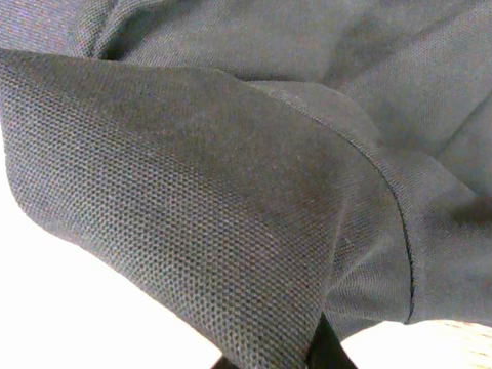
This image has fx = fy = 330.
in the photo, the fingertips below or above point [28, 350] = above
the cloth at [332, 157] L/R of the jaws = right
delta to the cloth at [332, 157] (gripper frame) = right: 1.6 cm, then up: 3.1 cm, then forward: 3.4 cm
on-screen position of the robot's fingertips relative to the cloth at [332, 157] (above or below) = below
